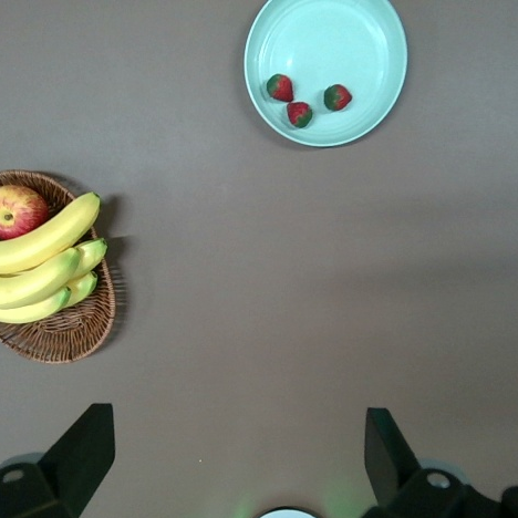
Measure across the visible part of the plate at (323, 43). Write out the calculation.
True size ≈ 19.8 cm
Edges: (245, 73), (405, 73)
Apparent size = 405 - 245 = 160 px
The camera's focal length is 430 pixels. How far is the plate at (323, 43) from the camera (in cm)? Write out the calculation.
Distance = focal length * true size / apparent size = 430 * 19.8 / 160 = 53.2 cm
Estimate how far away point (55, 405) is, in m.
0.680
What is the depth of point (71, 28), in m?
0.551
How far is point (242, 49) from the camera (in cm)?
54.9
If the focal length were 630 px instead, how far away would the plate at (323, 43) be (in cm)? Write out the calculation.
Distance = focal length * true size / apparent size = 630 * 19.8 / 160 = 78.0 cm
